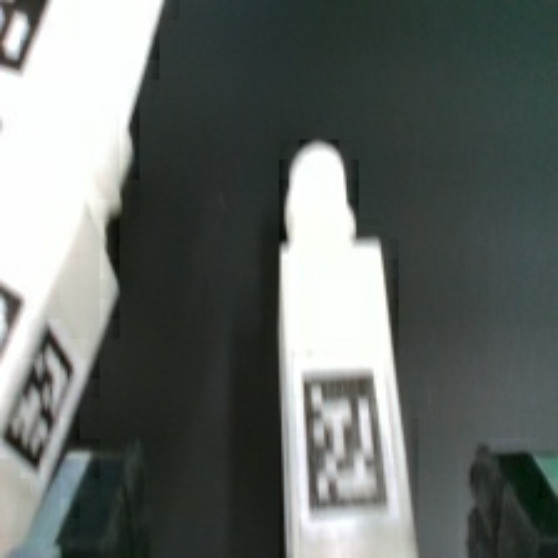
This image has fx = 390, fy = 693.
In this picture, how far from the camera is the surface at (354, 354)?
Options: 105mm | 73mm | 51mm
105mm
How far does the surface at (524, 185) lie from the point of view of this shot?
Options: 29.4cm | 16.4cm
16.4cm
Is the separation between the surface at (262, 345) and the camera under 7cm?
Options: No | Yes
No
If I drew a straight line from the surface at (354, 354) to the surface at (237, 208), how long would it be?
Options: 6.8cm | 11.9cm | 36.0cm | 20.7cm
6.8cm
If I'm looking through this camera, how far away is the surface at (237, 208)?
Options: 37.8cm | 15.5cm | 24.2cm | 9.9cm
15.5cm
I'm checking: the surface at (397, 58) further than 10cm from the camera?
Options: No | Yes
Yes
